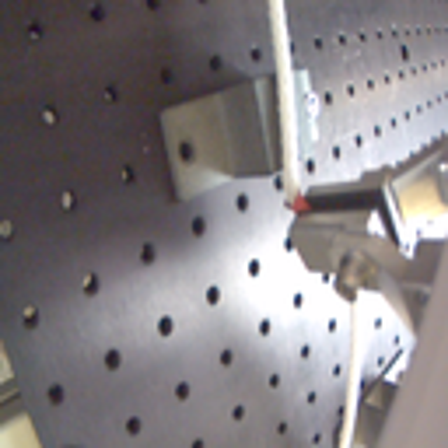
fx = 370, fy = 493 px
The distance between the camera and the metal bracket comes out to 156 millimetres.
